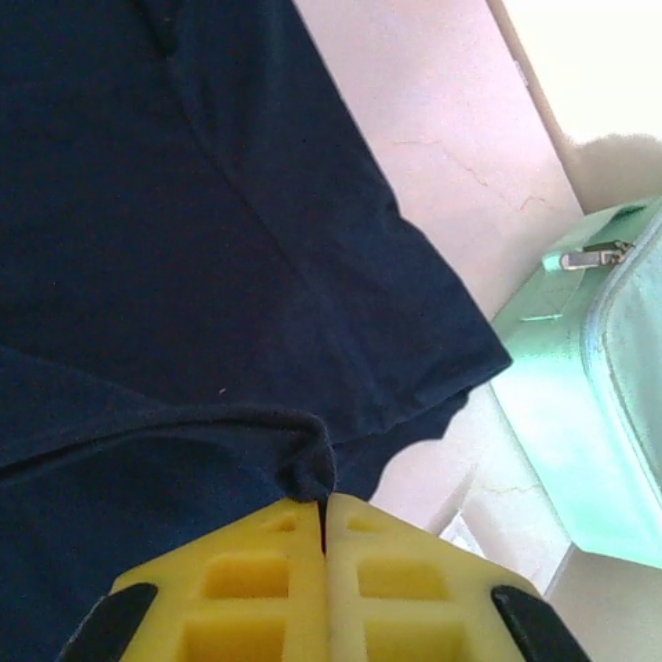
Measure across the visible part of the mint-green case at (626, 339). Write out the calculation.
Physical size ≈ 27.5 cm
Opposite edges: (626, 206), (626, 557)
Size in pixels = 557 − 206 = 351 px
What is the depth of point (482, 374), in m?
0.345
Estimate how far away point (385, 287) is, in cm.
33.8
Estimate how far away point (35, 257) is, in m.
0.234
